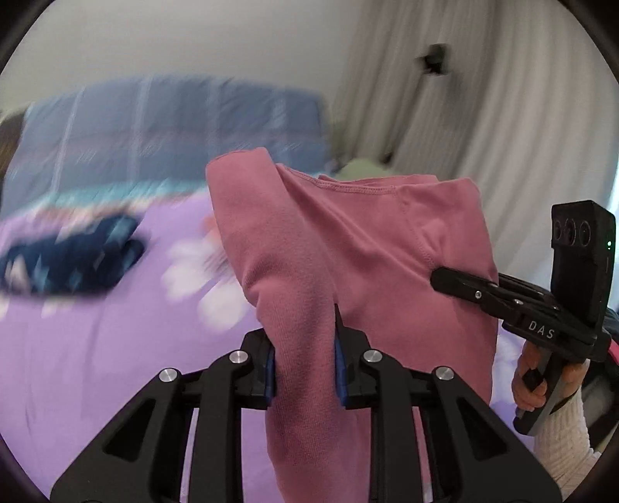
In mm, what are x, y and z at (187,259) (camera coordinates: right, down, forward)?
(-200, 12, 361)

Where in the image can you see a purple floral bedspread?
[97,348]

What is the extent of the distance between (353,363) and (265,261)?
2.19 inches

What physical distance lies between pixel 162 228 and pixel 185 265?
0.173m

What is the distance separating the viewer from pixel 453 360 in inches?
5.46

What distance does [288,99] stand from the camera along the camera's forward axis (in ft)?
3.260

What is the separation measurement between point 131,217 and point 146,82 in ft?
2.366

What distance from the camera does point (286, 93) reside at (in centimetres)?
98.4

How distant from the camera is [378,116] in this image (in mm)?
1169

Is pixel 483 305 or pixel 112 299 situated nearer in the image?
pixel 483 305

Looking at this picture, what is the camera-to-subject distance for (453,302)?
150 mm

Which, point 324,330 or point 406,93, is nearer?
point 324,330

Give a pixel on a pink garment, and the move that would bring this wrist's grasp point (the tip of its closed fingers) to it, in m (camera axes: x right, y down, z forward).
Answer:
(348, 240), offset (0.029, -0.043, 0.035)

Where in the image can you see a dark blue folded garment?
[70, 267]

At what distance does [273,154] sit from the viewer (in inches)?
38.07

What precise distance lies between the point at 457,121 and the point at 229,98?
102.7 centimetres

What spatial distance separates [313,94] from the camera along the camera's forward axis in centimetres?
107.2

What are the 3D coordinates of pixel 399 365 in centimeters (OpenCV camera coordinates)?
(3.2, 4.0, 7.2)

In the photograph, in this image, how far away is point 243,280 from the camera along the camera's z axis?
0.349ft

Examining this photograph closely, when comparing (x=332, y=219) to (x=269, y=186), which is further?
(x=332, y=219)
